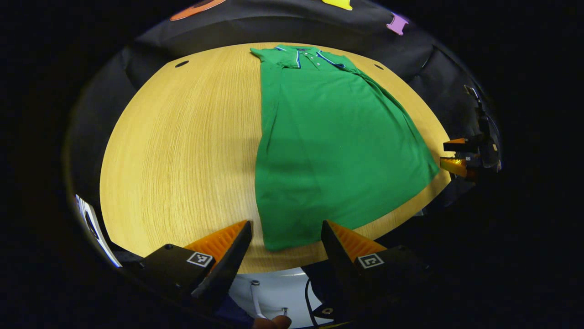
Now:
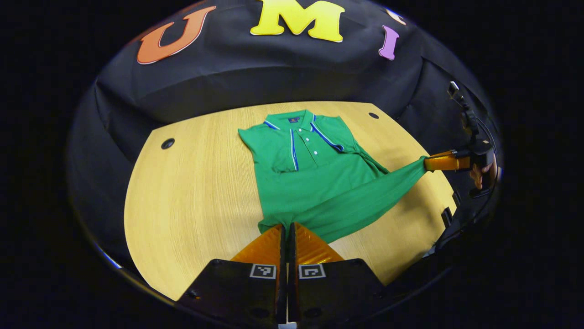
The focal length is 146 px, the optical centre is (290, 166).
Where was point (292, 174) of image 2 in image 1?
[294, 69]
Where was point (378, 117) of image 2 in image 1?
[382, 68]
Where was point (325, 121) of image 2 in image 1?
[330, 55]
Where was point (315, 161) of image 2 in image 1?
[317, 67]
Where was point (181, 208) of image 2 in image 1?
[182, 91]
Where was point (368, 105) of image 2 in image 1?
[374, 61]
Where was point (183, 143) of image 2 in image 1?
[196, 62]
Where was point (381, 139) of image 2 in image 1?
[382, 78]
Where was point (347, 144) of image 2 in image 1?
[349, 67]
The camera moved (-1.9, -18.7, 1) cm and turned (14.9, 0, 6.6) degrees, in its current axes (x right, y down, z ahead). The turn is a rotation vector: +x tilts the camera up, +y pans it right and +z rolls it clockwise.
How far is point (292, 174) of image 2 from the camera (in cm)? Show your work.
Same point in image 1: (294, 69)
Lens distortion: too large to triangulate
Depth ≈ 30.0 cm
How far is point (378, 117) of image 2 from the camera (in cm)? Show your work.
Same point in image 1: (382, 68)
Lens distortion: too large to triangulate
Depth ≈ 55.4 cm
